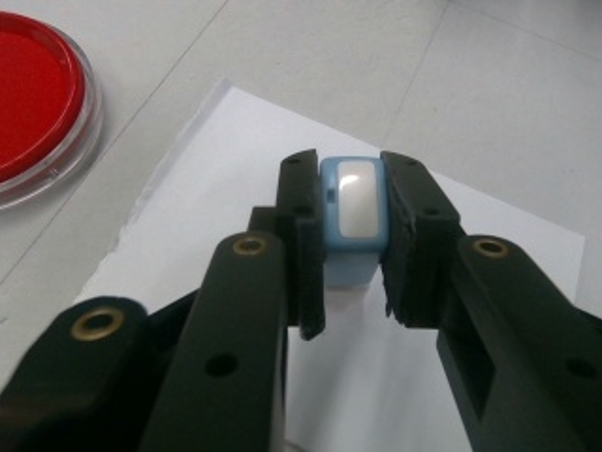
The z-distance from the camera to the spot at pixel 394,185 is 3.8 in.
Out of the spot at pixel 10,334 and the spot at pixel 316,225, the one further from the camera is the spot at pixel 10,334.
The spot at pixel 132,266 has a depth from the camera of 5.3 in.
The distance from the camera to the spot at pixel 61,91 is 5.7 in.
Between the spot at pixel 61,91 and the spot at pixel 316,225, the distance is 4.5 in.
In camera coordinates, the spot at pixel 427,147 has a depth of 6.3 in.
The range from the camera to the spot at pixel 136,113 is 6.3 in.
